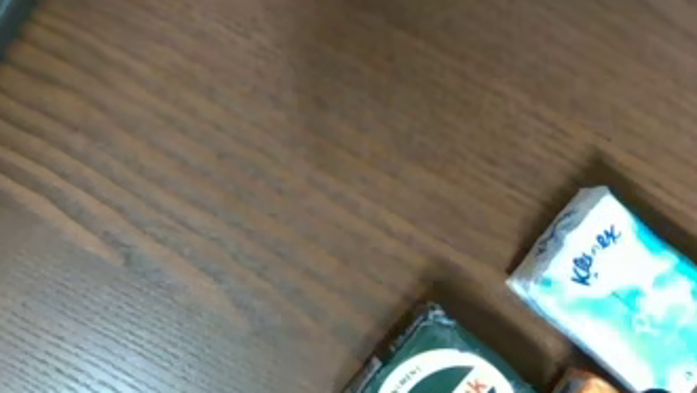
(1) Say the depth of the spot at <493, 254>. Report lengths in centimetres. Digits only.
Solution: 29.5
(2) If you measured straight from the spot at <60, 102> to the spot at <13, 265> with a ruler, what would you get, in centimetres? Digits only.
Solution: 7.0
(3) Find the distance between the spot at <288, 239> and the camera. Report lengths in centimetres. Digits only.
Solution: 28.6
